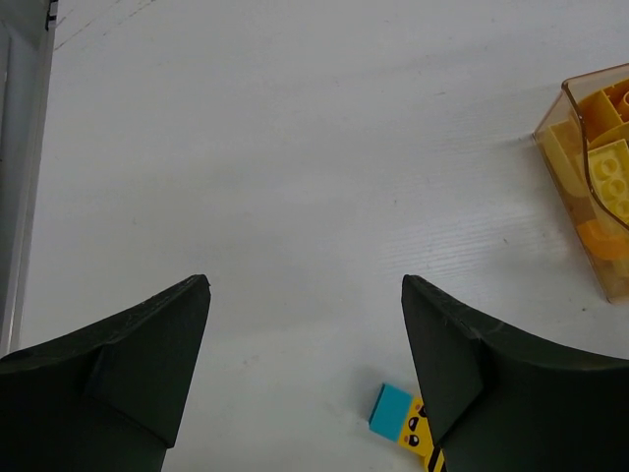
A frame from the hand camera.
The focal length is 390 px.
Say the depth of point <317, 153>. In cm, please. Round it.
Roughly 35 cm.
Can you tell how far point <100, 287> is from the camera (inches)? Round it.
About 13 in from the camera.
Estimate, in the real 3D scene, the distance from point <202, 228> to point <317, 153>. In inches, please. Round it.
Roughly 5 in in a straight line.
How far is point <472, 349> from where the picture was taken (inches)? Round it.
Approximately 3 in.
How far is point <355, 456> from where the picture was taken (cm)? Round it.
About 27 cm.
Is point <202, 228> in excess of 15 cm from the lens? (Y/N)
Y
